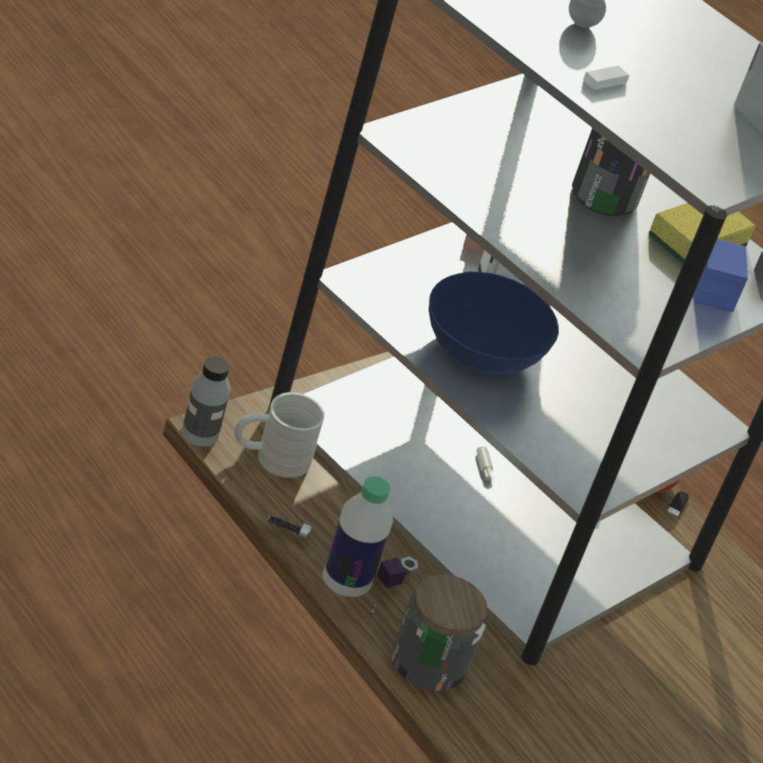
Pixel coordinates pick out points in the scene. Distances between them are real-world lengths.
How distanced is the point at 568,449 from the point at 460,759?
36.0cm

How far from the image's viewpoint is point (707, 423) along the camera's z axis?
2.448 meters

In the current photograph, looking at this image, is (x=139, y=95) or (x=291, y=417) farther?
(x=139, y=95)

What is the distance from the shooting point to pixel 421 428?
2.649 m

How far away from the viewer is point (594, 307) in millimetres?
2208

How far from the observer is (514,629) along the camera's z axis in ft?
7.954

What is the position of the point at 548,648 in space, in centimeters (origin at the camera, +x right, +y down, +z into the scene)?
(19.1, 30.5, 243.2)

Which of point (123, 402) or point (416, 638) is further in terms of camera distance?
point (123, 402)

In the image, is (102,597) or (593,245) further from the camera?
(102,597)

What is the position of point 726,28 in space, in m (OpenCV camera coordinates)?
(0.370, -0.379, 2.283)

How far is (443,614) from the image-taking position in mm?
2285

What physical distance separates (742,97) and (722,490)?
1.807 ft

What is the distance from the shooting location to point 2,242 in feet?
12.968

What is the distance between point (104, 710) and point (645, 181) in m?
1.317

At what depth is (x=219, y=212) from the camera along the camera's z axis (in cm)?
417.8

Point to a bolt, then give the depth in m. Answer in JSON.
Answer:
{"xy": [291, 526], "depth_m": 2.465}

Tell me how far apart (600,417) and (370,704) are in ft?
3.439

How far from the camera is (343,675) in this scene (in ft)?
10.976

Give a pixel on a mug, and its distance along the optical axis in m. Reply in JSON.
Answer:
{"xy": [286, 434], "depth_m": 2.500}
